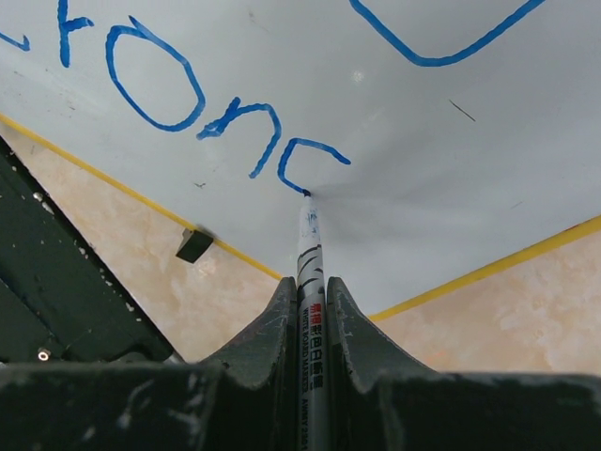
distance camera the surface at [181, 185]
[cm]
22.5

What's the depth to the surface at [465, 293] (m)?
0.307

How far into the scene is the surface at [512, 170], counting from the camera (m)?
0.136

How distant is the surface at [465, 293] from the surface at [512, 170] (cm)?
19.3

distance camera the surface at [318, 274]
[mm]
147

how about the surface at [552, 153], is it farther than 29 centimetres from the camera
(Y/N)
N

